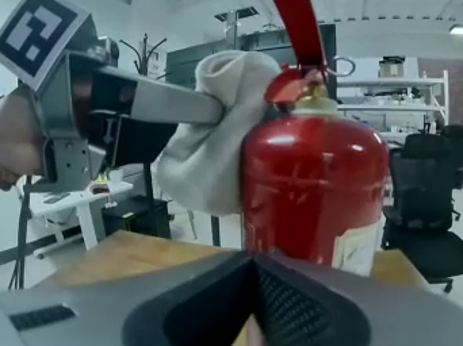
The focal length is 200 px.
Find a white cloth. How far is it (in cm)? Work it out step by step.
Location: (198, 164)
Opposite edges: (193, 208), (237, 52)
Apparent span = sqrt((237 - 193)^2 + (208 - 52)^2) = 162 px
Actual span ≈ 14.3 cm
Distance = focal length * actual span / apparent span = 200 * 14.3 / 162 = 17.7 cm
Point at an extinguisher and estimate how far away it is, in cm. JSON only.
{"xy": [313, 164], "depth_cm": 12.3}
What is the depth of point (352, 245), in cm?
12.3
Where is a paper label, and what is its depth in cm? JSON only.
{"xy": [355, 248], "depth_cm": 12.4}
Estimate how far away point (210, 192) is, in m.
0.171
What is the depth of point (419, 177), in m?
1.180
